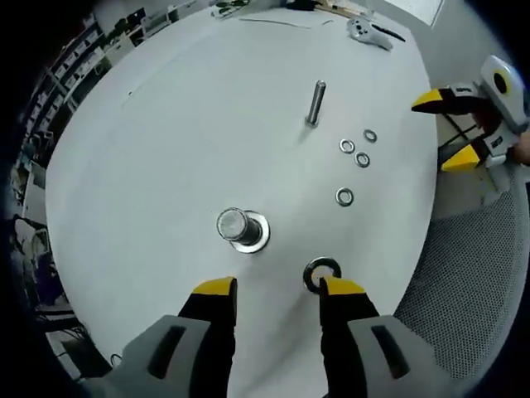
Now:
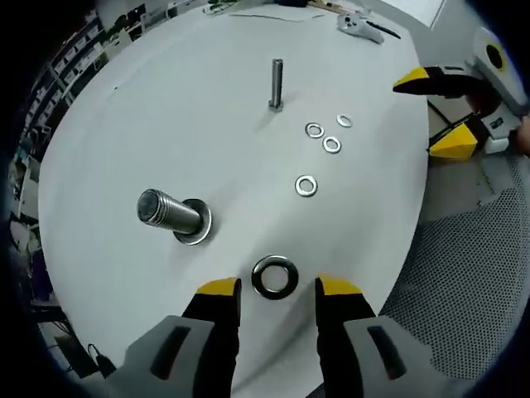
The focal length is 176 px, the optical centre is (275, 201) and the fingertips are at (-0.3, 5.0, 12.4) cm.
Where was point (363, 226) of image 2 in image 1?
[382, 231]
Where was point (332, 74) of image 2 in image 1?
[353, 87]
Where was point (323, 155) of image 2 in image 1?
[355, 169]
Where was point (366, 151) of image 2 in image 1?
[388, 163]
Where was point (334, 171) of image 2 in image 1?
[364, 182]
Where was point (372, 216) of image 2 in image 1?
[389, 222]
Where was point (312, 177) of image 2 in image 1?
[349, 189]
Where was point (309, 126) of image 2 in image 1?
[342, 142]
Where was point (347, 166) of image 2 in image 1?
[374, 177]
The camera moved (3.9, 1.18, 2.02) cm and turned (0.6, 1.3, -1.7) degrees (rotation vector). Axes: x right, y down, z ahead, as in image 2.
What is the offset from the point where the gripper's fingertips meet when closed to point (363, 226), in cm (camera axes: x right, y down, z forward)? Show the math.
Same point in image 1: (382, 231)
Lens distortion: too large to triangulate
Depth: about 13.9 cm
Right of the camera: about 7.7 cm
Down from the camera: about 2.2 cm
From the fingertips = (right, down, depth) - fingertips = (7.7, 2.2, 13.9) - (-0.3, 5.0, 12.4) = (8.0, -2.8, 1.5) cm
Would the fingertips close on that exact spot? no
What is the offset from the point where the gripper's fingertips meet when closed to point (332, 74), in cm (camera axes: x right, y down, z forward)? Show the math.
Same point in image 1: (353, 87)
Lens distortion: too large to triangulate
Depth: about 19.3 cm
Right of the camera: about 8.2 cm
Down from the camera: about -18.2 cm
From the fingertips = (right, down, depth) - fingertips = (8.2, -18.2, 19.3) - (-0.3, 5.0, 12.4) = (8.5, -23.2, 6.9) cm
Would the fingertips close on that exact spot? no
